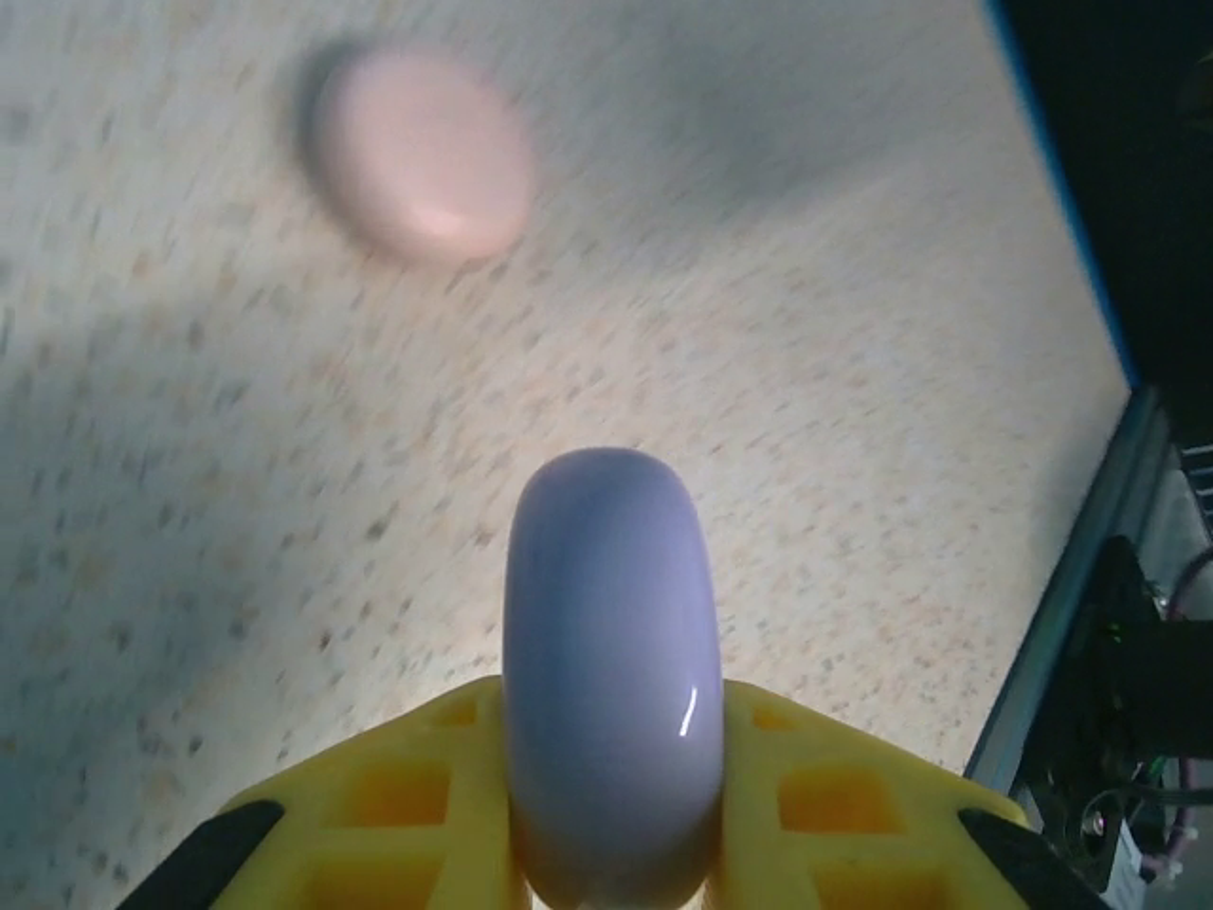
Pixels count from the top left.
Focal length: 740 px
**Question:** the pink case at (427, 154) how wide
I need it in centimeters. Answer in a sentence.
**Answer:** To grasp the pink case at (427, 154), the gripper must open about 4.7 centimeters.

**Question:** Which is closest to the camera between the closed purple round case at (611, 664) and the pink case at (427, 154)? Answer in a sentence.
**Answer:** The closed purple round case at (611, 664) and the pink case at (427, 154) differ in depth, and the closer of them is the closed purple round case.

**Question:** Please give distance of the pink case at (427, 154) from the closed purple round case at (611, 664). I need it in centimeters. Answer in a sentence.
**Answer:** The straight-line distance between the pink case at (427, 154) and the closed purple round case at (611, 664) is 12.4 centimeters.

